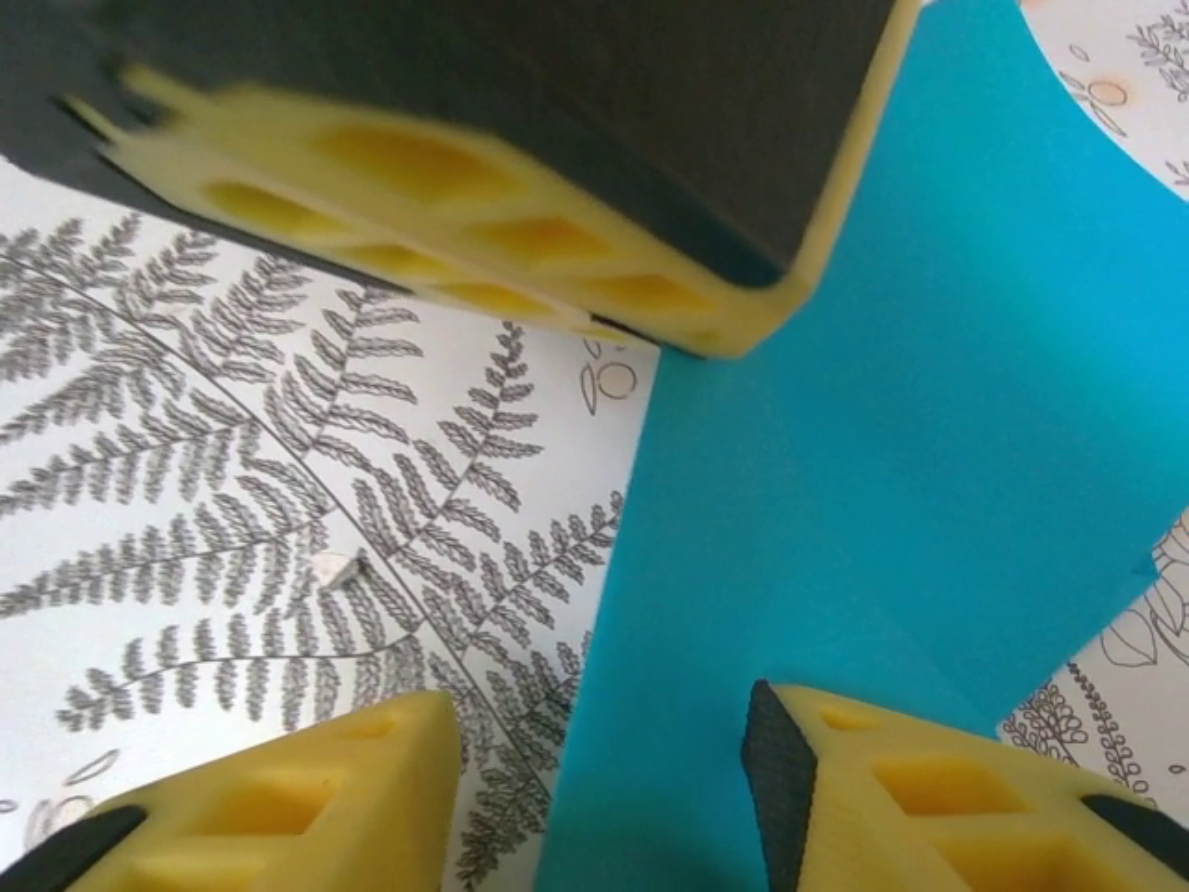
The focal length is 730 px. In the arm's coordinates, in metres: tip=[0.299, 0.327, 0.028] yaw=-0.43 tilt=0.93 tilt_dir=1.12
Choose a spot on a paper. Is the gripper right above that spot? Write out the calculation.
Paper: pixel (225, 413)
Spot straight below the gripper: (607, 733)
Offset right in the image ≈ -0.067 m
Offset up in the image ≈ 0.054 m
Image right, in the arm's axes = (cos(yaw), sin(yaw)) = (cos(-0.43), sin(-0.43)) = (0.909, -0.417)
Image up, in the arm's axes = (-sin(yaw), cos(yaw)) = (0.417, 0.909)
Move = offset right × image right + offset up × image up = -0.067 × (0.909, -0.417) + 0.054 × (0.417, 0.909) = (-0.038, 0.077) m
Target = tip + move = (0.299, 0.327) + (-0.038, 0.077) = (0.261, 0.404) m
Distance to move = √((-0.038)² + 0.077²) = 0.086 m
Lined up (within 0.02 m)? 0.086 ≥ 0.02, so no
